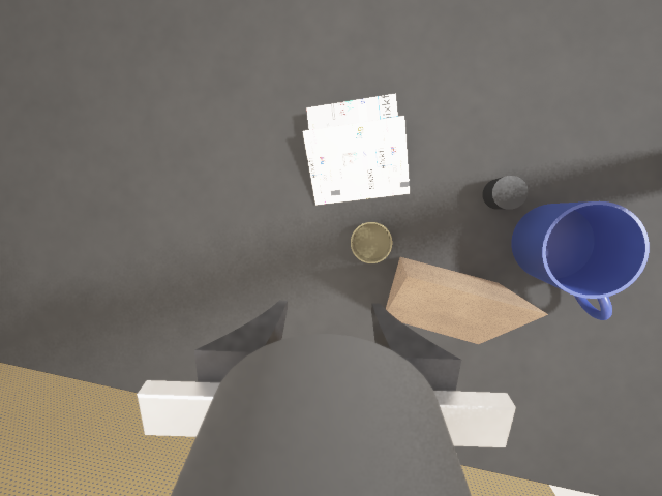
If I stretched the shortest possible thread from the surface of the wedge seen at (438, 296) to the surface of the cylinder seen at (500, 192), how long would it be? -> Approximately 8.9cm
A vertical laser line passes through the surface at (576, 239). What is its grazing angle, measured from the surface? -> Approximately 90°
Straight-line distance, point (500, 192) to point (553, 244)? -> Approximately 10.4cm
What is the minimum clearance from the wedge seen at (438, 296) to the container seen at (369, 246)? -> Approximately 1.6cm
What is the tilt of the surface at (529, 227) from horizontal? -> Approximately 89°
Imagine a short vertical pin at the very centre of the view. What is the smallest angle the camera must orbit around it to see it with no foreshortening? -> Approximately 80°
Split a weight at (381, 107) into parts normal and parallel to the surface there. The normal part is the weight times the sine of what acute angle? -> Approximately 90°
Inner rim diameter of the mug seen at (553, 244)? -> Approximately 9.1cm
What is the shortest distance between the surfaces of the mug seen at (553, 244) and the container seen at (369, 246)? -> Approximately 14.8cm
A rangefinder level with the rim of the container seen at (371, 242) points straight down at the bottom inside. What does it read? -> Approximately 2.1cm
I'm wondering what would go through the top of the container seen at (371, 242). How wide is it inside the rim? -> Approximately 4.9cm
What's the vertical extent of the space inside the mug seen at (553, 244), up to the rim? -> Approximately 8.6cm
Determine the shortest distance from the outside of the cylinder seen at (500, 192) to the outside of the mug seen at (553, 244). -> Approximately 2.2cm
